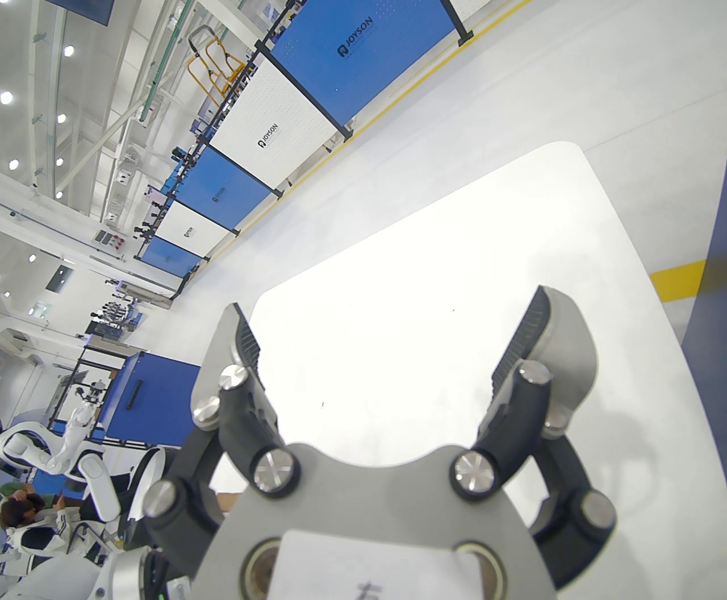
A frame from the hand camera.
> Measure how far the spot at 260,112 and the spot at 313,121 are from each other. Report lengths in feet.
2.0 feet
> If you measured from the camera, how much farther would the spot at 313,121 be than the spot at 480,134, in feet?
4.8 feet
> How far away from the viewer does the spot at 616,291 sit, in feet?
1.0 feet
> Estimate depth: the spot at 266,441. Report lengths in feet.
0.2 feet
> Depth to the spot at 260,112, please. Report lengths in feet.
9.8 feet
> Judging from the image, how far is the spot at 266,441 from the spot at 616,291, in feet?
1.2 feet
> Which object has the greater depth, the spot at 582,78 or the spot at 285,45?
the spot at 285,45
